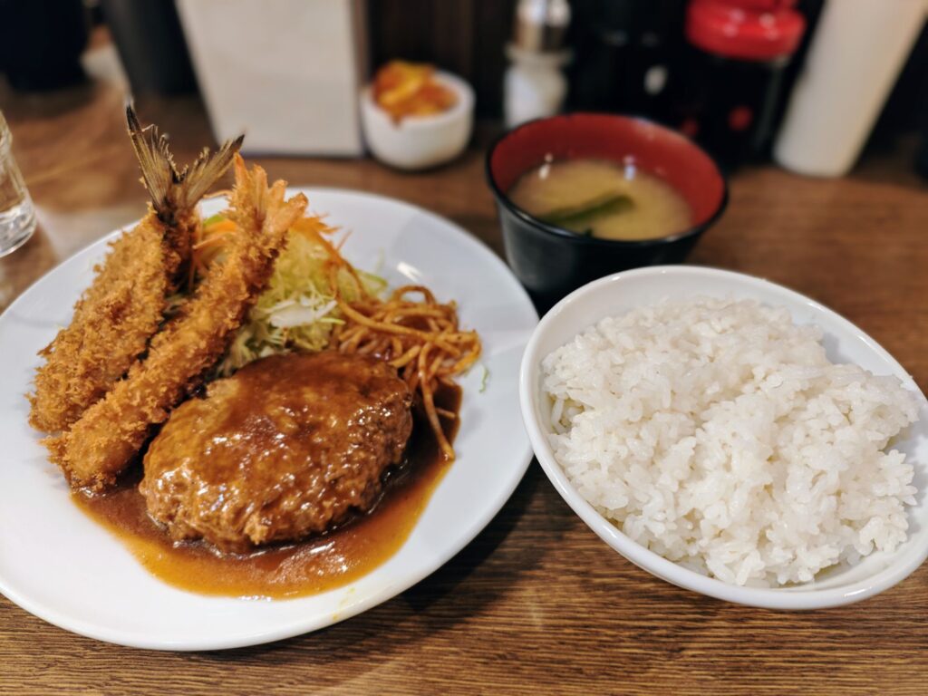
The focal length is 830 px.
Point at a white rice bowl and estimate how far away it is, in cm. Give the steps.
Location: (730, 439)
Endpoints: (541, 371), (912, 504)
Apparent span = √((912 − 541)² + (504 − 371)²) = 394 px
Real span ≈ 14.1 cm
Distance = focal length × real span / apparent span = 830 × 14.1 / 394 = 29.7 cm
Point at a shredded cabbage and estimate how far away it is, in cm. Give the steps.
Location: (295, 304)
Endpoints: (221, 375), (356, 269)
Apparent span = √((356 − 221)² + (375 − 269)²) = 172 px
Real span ≈ 8.3 cm
Distance = focal length × real span / apparent span = 830 × 8.3 / 172 = 40.1 cm
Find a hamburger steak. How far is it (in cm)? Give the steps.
Location: (278, 450)
Endpoints: (147, 504), (410, 396)
Apparent span = √((410 − 147)² + (504 − 396)²) = 284 px
Real span ≈ 11.3 cm
Distance = focal length × real span / apparent span = 830 × 11.3 / 284 = 33.0 cm
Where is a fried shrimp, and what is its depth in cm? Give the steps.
Location: (182, 339)
Endpoints: (76, 487), (285, 183)
Apparent span = √((285 − 76)² + (487 − 183)²) = 369 px
Real span ≈ 16.0 cm
Distance = focal length × real span / apparent span = 830 × 16.0 / 369 = 36.0 cm
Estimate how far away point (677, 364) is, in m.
0.311
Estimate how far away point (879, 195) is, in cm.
52.4
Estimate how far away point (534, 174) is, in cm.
42.4
